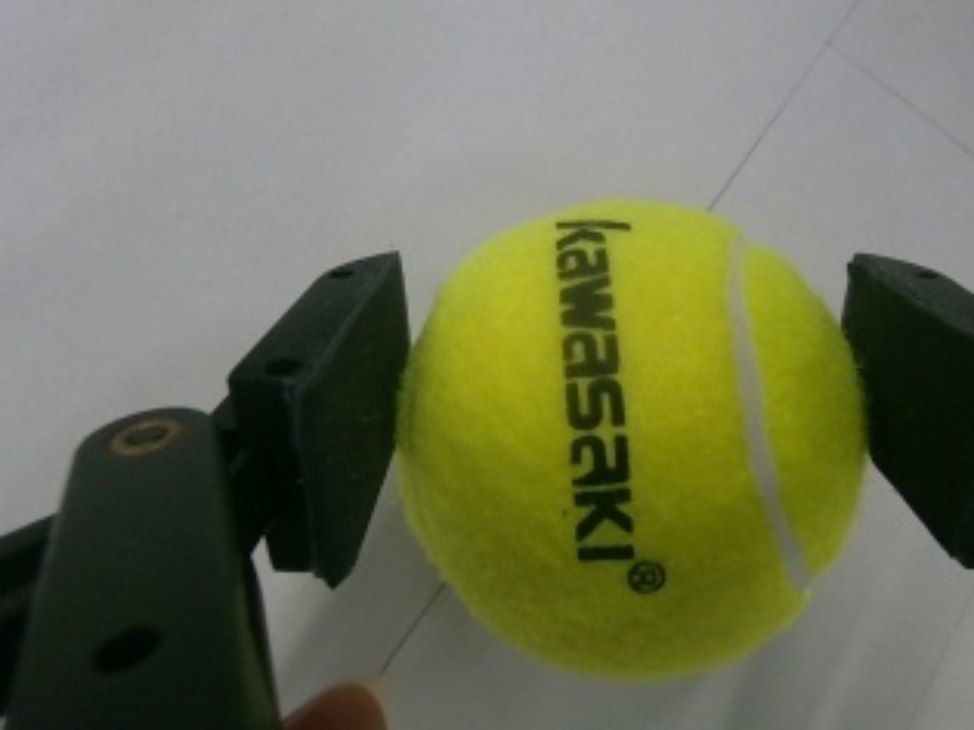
* **the tennis ball at x=632, y=437 breadth:** 2.1 inches
* **camera depth of the tennis ball at x=632, y=437:** 2.5 inches
